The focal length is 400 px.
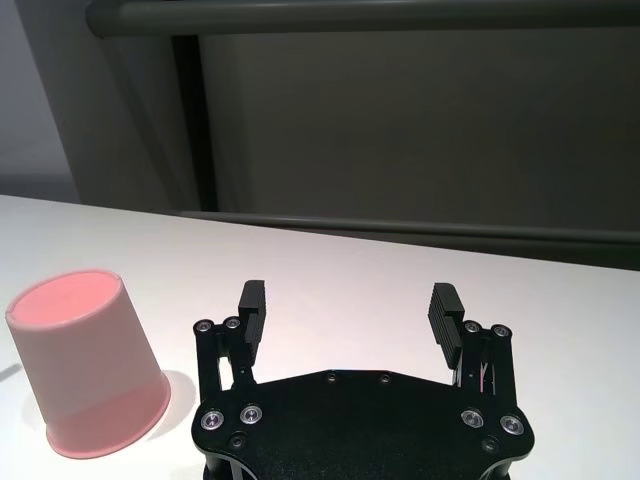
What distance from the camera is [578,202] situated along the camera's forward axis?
827 millimetres

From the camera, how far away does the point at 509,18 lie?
52.8 centimetres

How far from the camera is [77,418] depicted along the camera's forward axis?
194mm

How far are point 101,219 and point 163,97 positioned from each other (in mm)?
441

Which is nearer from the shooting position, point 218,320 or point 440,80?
point 218,320

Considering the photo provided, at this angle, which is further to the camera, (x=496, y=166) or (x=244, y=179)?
(x=244, y=179)

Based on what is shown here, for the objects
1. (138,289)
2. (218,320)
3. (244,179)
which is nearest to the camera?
(218,320)

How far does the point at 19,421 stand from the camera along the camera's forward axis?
23.0 centimetres

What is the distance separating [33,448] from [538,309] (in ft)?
1.159

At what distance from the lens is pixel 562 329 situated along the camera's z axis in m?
0.294

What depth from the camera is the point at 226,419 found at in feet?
0.341

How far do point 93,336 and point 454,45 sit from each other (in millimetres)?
768

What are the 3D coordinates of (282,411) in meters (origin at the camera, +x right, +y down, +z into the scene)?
(-0.011, 0.045, 0.106)

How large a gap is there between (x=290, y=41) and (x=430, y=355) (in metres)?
0.704

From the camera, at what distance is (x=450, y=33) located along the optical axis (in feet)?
2.355

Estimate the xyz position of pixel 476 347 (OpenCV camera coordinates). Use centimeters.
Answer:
(5.7, 3.8, 14.5)

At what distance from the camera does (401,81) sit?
771mm

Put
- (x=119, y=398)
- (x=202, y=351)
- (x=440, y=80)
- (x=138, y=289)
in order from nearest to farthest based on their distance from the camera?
(x=202, y=351) → (x=119, y=398) → (x=138, y=289) → (x=440, y=80)

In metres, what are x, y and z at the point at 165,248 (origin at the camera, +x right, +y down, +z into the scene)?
(-0.166, 0.004, 0.416)

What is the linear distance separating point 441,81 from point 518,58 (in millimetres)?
139

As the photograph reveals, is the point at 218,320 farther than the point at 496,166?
No

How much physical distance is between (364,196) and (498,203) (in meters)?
0.292

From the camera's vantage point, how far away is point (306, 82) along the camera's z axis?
0.803m
